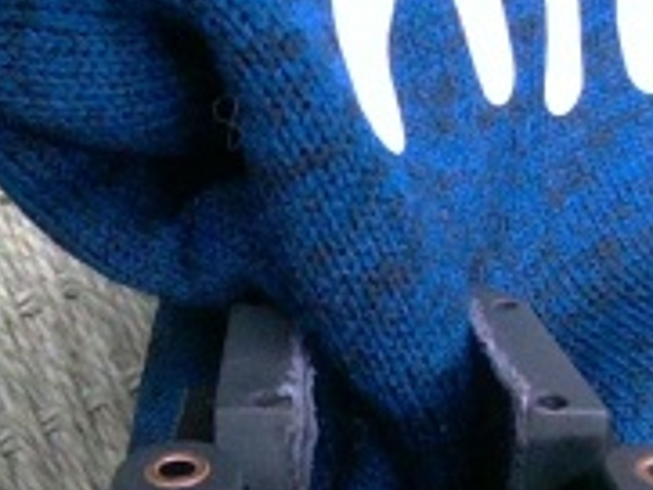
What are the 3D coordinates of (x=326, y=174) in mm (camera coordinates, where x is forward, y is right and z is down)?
(82, 0, -7)

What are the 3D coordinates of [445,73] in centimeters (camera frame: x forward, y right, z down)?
(9.5, 1.4, -2.0)

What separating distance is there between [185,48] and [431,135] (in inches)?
1.15

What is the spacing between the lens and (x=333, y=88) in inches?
3.23

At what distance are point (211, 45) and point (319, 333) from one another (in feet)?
0.11

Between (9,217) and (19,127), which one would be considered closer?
(19,127)

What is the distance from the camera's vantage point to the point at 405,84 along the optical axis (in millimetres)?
91

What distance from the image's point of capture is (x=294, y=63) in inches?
3.18

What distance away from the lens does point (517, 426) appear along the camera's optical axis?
0.07m

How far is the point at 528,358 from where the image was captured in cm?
8.3

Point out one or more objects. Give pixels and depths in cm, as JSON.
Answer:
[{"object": "blue knit garment", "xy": [550, 207], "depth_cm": 11.3}]

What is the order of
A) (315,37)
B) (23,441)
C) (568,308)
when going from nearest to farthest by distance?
(315,37) → (568,308) → (23,441)

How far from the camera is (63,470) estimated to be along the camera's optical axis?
0.17m

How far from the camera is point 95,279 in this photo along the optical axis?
18.3 centimetres

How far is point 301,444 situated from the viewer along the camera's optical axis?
0.256 ft

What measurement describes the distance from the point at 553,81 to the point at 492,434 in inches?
2.21

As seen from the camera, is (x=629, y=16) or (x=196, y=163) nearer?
(x=196, y=163)
